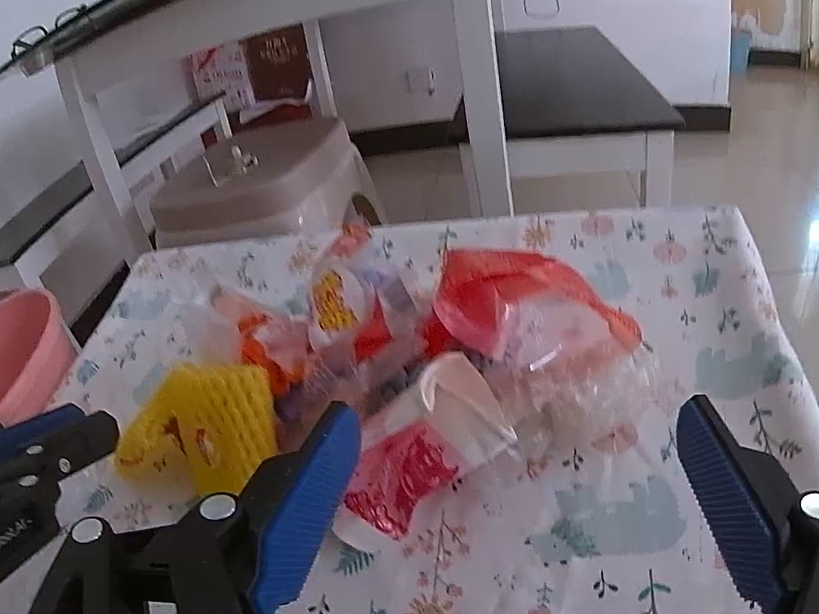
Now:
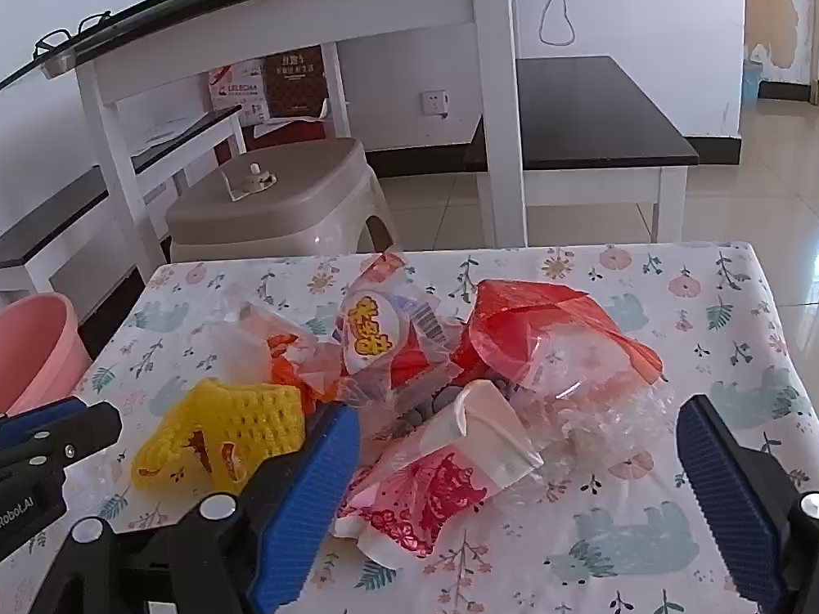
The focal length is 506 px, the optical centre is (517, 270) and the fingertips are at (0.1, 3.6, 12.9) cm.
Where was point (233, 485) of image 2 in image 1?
[213, 474]
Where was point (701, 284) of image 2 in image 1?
[687, 249]
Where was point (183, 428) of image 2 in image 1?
[158, 415]
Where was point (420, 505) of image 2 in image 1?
[394, 485]
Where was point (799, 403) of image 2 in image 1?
[791, 371]
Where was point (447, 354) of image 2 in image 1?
[413, 327]
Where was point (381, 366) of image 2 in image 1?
[346, 342]
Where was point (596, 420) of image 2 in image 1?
[571, 392]
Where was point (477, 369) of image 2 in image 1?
[448, 341]
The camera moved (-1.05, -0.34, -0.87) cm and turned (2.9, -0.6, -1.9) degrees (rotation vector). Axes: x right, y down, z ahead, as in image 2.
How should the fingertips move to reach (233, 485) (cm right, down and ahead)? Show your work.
Same point in image 1: (213, 474)
Lens distortion: too large to triangulate
Depth ≈ 18.3 cm
Right of the camera ≈ -12.6 cm
Down from the camera ≈ 9.5 cm
From the fingertips = (right, down, depth) − fingertips = (-12.6, 9.5, 18.3) − (0.1, 3.6, 12.9) = (-12.7, 5.9, 5.4) cm
Between the fingers? no
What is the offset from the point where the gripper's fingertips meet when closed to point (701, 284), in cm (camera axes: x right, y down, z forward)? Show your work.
Same point in image 1: (687, 249)
Lens distortion: small
Without the rotation = (687, 249) rotated by (-2.9, 0.6, 1.9) degrees = (693, 280)
Parallax in x = 693 − 701 = -8 px, too small to triangulate
Depth ≈ 33.9 cm
Right of the camera ≈ 13.0 cm
Down from the camera ≈ 1.0 cm
From the fingertips = (right, down, depth) − fingertips = (13.0, 1.0, 33.9) − (0.1, 3.6, 12.9) = (12.9, -2.6, 21.0) cm
Between the fingers? no
